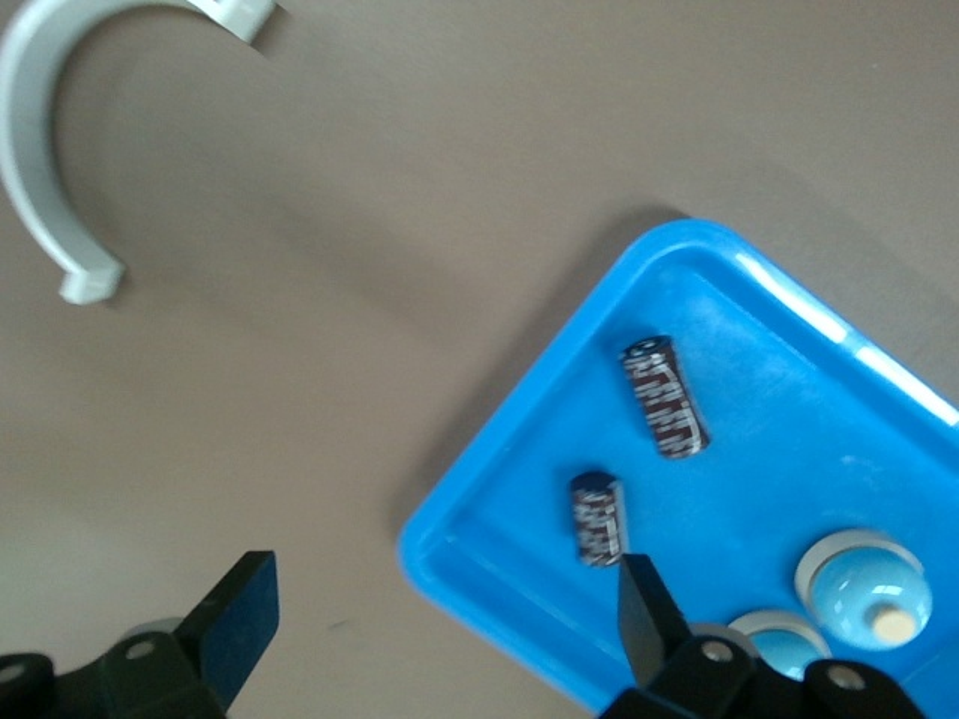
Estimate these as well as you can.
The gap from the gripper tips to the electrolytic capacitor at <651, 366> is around 17 cm.
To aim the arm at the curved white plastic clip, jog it 21 cm left and 22 cm up.
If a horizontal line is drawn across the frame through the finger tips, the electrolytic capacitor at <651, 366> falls above it.
